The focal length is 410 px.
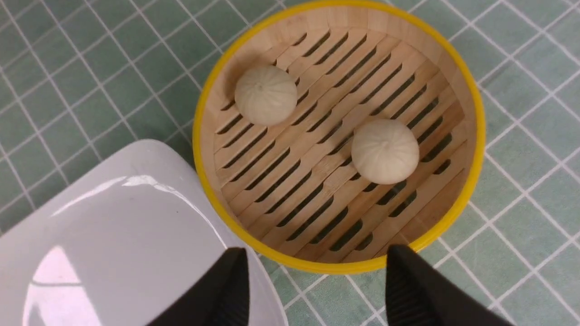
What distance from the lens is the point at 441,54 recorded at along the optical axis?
342 mm

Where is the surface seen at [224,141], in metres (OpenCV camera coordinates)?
(-0.066, -0.026, 0.369)

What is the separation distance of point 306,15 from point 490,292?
28.5cm

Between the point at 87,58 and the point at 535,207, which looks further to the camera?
the point at 87,58

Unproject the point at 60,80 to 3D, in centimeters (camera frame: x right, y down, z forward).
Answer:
(-26.5, -10.0, 45.8)

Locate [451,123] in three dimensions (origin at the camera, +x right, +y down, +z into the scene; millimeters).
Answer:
(125, -39, 339)

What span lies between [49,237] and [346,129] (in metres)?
0.30

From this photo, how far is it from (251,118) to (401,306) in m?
0.28

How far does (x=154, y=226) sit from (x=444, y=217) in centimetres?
25.7

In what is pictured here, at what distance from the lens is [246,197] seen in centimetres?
35.2

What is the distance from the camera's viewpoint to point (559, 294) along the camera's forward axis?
0.33m

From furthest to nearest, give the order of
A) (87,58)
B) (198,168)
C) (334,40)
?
(87,58) > (334,40) > (198,168)

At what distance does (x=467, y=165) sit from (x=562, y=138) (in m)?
0.12

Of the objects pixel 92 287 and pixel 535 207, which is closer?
pixel 535 207

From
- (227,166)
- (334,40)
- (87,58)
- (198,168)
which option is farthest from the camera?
(87,58)

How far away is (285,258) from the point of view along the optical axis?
11.90 inches

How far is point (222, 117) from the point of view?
14.54 inches

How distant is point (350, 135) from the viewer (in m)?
0.36

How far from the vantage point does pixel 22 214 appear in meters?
0.41

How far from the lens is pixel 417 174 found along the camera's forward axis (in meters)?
0.34

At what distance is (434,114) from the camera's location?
0.35m

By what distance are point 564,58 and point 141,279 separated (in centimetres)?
44.1

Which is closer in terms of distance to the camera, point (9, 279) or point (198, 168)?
point (198, 168)
